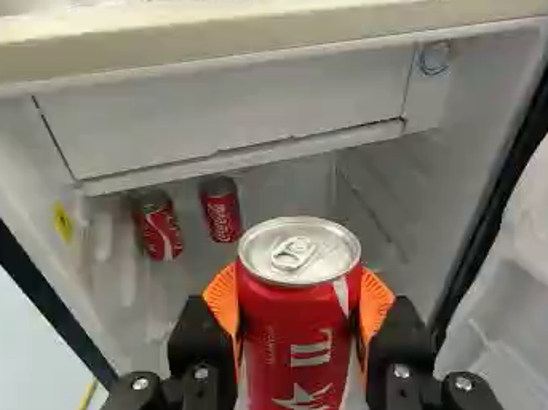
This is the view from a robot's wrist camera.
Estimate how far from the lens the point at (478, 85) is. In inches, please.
The depth is 14.2 inches.
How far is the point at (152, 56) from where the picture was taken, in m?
Close to 0.225 meters.
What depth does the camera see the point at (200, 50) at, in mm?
Looks like 230 millimeters.
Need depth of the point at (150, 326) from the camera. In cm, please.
The camera is 53.0 centimeters from the point at (150, 326).
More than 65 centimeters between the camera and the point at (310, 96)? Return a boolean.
false
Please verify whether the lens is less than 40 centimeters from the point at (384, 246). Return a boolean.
false
